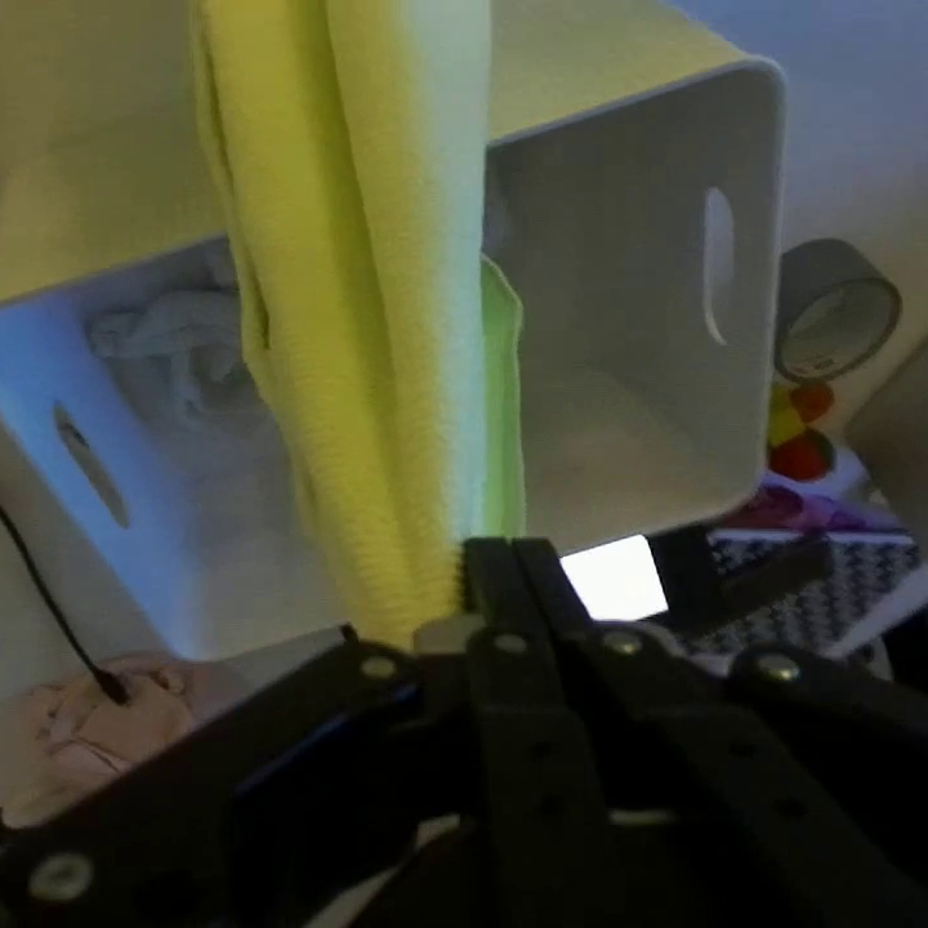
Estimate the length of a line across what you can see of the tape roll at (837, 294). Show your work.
Actual size ≈ 10.1 cm
Edge pixels: (834, 376), (843, 241)
Size in the image = sqrt((843 - 834)^2 + (376 - 241)^2) = 135 px
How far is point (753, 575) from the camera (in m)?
0.868
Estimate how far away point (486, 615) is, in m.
0.140
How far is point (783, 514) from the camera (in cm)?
81.9
